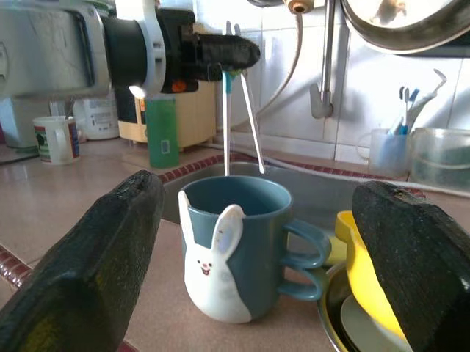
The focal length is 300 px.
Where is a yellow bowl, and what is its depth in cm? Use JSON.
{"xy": [356, 269], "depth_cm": 18.8}
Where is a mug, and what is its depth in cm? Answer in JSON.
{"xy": [237, 221], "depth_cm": 17.7}
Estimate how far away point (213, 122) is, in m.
0.76
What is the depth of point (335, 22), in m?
0.57
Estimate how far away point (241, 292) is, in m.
0.20
